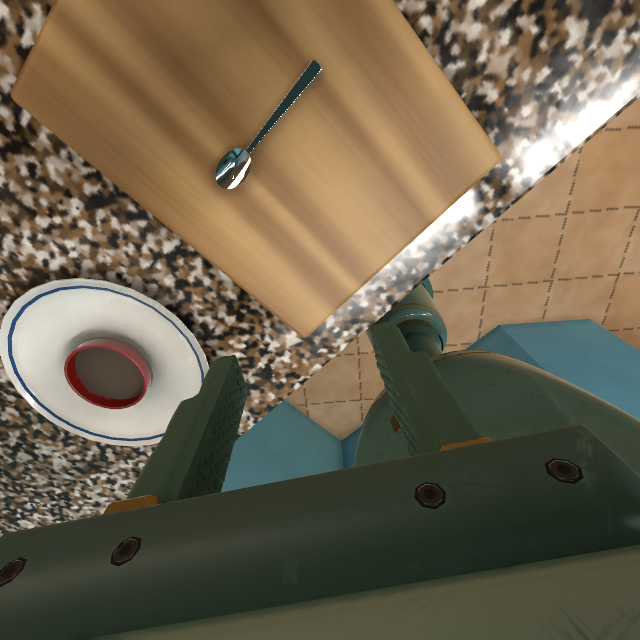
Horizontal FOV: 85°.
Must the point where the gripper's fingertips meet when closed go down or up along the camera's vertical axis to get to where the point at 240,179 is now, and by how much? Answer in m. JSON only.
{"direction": "up", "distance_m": 0.121}

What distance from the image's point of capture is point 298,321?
316mm

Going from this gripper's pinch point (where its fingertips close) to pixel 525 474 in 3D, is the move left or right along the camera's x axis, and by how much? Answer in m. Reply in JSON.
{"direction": "right", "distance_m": 0.038}

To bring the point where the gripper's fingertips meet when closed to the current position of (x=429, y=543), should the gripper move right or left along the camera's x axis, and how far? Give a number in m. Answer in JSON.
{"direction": "right", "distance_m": 0.021}

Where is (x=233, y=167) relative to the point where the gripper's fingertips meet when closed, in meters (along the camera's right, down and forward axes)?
(-0.058, -0.130, 0.103)

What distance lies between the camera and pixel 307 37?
0.728ft

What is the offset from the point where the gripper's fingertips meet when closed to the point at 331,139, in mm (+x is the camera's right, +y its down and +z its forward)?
(14, -147, 97)

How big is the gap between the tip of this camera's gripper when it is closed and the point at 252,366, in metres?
0.259

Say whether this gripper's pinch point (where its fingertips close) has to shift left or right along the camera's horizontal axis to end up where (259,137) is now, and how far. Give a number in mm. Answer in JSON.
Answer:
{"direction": "left", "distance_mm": 37}

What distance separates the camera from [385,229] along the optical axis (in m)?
0.279

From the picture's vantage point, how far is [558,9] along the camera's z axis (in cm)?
25.6

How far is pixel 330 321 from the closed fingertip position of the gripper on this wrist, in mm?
222

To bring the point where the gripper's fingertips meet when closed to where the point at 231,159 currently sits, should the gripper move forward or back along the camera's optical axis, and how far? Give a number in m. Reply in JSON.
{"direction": "forward", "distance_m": 0.100}

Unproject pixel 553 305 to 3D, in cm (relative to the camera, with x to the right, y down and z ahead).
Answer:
(125.7, -7.8, 186.0)

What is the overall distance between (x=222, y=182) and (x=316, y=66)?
0.100 metres

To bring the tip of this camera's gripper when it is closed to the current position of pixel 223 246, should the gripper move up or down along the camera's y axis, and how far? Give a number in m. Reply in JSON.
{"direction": "up", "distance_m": 0.077}

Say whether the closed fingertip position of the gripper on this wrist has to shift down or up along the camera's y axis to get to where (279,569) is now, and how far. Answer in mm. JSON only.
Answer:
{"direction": "down", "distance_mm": 18}

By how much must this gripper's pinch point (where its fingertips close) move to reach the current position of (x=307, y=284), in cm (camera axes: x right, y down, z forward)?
(-0.5, -4.8, 14.8)
